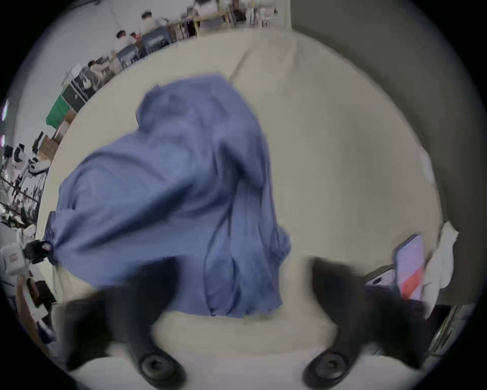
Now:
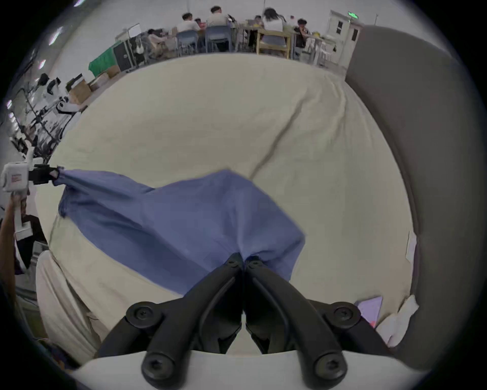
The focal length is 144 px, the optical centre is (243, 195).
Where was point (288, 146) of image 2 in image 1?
[241, 88]
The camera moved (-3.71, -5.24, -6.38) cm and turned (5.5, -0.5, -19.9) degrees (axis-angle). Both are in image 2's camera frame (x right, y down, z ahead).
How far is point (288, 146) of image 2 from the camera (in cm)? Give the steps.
Match in image 1: (241, 88)
Lens distortion: too large to triangulate
Estimated depth ≈ 28.8 cm
